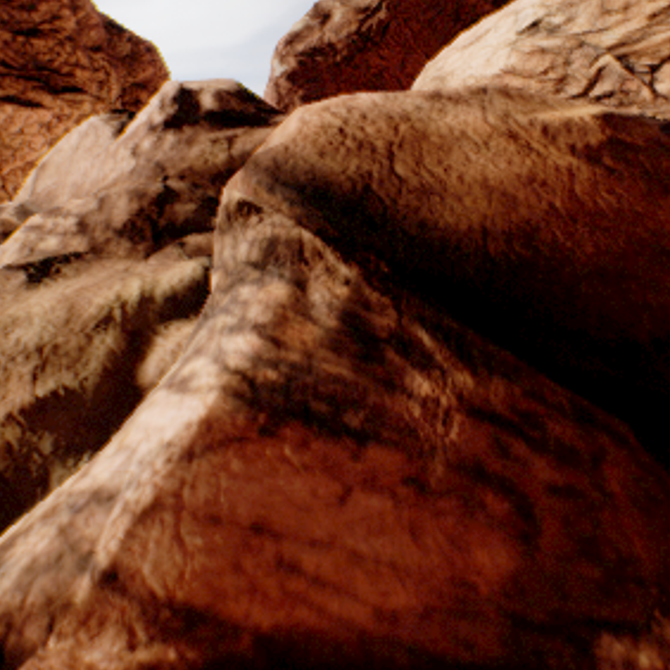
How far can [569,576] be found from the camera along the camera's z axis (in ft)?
15.2

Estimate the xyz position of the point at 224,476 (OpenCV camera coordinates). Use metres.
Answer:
(-0.56, 0.72, 4.27)

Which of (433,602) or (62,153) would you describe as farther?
(62,153)

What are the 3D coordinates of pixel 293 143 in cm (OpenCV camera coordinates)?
(-32, -158, 612)

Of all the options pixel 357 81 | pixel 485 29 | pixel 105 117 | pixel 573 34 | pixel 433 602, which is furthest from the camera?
pixel 357 81

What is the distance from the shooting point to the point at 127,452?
435cm

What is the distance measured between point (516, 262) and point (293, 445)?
2070 millimetres

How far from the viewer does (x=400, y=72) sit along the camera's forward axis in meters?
53.6

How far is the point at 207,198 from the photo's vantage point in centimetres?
865

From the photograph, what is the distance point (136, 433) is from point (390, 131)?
3076 millimetres

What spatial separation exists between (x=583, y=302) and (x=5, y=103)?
90.0 ft

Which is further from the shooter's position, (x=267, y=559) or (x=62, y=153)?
(x=62, y=153)

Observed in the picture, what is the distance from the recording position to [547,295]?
5248 millimetres

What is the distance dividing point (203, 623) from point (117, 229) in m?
5.51

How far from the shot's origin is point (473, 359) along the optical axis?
5132 mm

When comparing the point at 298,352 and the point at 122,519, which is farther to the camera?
the point at 298,352

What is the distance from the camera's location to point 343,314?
206 inches

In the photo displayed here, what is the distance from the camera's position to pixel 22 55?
95.7ft

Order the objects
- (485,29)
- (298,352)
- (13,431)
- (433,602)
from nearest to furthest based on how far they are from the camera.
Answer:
(433,602), (298,352), (13,431), (485,29)

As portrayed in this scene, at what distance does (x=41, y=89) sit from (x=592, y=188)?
2766cm

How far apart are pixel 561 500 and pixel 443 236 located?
1.98 metres

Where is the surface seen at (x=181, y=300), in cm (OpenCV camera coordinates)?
(-135, -36, 715)

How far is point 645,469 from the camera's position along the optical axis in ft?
16.0
